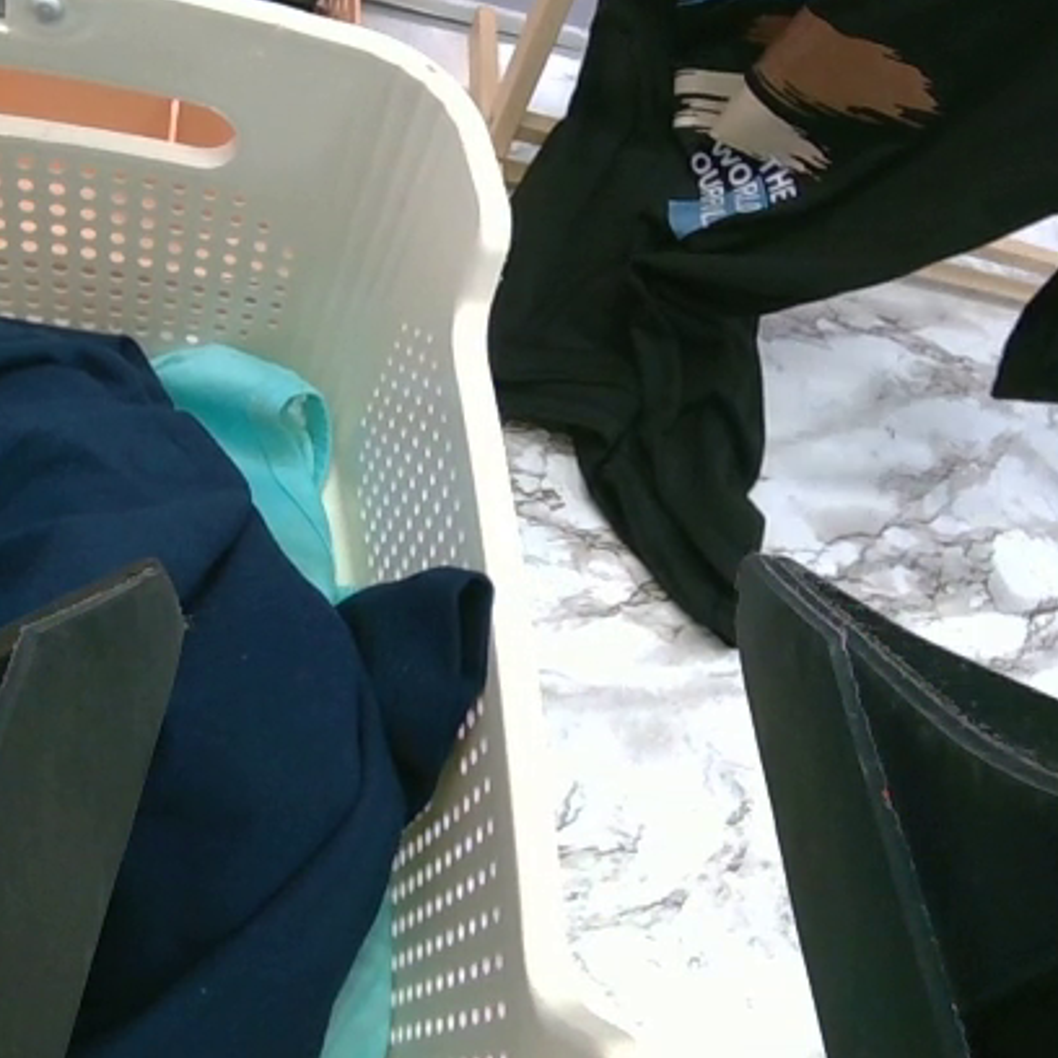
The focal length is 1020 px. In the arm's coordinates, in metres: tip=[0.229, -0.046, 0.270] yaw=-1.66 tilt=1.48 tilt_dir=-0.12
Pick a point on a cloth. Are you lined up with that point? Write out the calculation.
Cloth: pixel (890, 42)
Going straight down, the gripper lands at: (322, 793)
Gap right in the picture ~ 0.200 m
Gap up in the picture ~ 0.309 m
Picture right, in the arm's axes = (cos(yaw), sin(yaw)) = (cos(-1.66), sin(-1.66)) = (-0.089, -0.996)
Picture up, in the arm's axes = (-sin(yaw), cos(yaw)) = (0.996, -0.089)
Move = gap right * picture right + gap up * picture up = 0.200 * (-0.089, -0.996) + 0.309 * (0.996, -0.089) = (0.290, -0.227) m
Target = tip + move = (0.229, -0.046) + (0.290, -0.227) = (0.519, -0.273) m
Length of the move = sqrt(0.290**2 + (-0.227)**2) = 0.368 m
Lined up (within 0.02 m)? 0.368 >= 0.02, so no
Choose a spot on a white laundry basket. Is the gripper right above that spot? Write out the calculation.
White laundry basket: pixel (325, 232)
Going straight down, the gripper lands at: (322, 793)
Gap right in the picture ~ -0.013 m
Gap up in the picture ~ 0.212 m
Picture right, in the arm's axes = (cos(yaw), sin(yaw)) = (cos(-1.66), sin(-1.66)) = (-0.089, -0.996)
Picture up, in the arm's axes = (-sin(yaw), cos(yaw)) = (0.996, -0.089)
Move = gap right * picture right + gap up * picture up = -0.013 * (-0.089, -0.996) + 0.212 * (0.996, -0.089) = (0.212, -0.006) m
Target = tip + move = (0.229, -0.046) + (0.212, -0.006) = (0.441, -0.052) m
Length of the move = sqrt(0.212**2 + (-0.006)**2) = 0.212 m
Lined up (within 0.02 m)? 0.212 >= 0.02, so no
